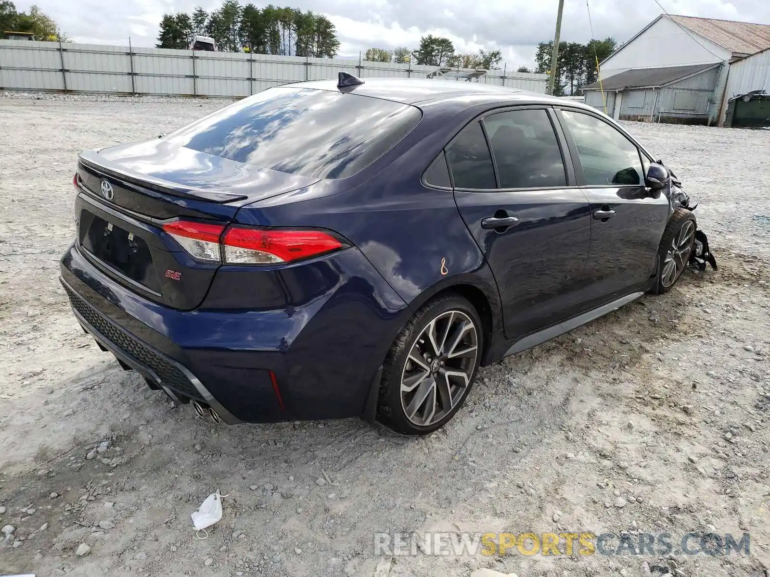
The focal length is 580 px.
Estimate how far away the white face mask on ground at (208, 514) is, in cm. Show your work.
Edges: (222, 496), (196, 532)
Actual size ≈ 18.5 cm
Size in pixels = √((222 - 196)² + (532 - 496)²) = 44 px
Depth = focal length · actual size / size in pixels = 580 · 18.5 / 44 = 243.9 cm
